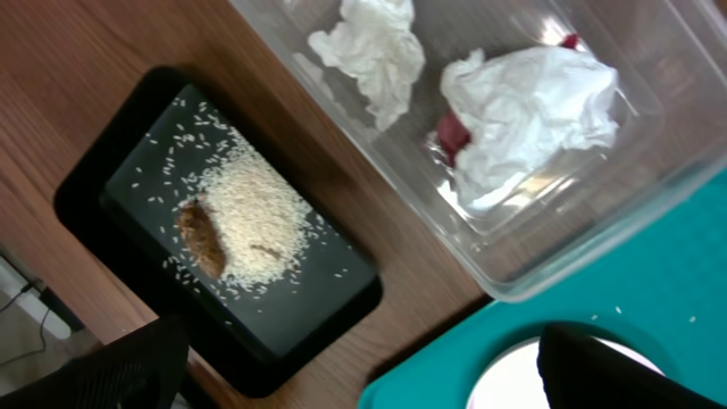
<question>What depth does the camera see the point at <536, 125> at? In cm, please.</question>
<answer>It's about 25.8 centimeters away.</answer>
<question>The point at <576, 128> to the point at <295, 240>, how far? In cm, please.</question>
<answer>My estimate is 25.1 centimeters.</answer>
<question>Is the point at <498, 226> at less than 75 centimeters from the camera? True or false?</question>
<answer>true</answer>
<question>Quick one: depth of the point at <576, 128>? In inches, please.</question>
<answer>It's about 10.5 inches away.</answer>
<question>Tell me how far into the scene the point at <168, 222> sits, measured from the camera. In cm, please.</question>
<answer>Around 36.2 centimeters.</answer>
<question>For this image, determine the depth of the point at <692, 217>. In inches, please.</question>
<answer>It's about 12.0 inches away.</answer>
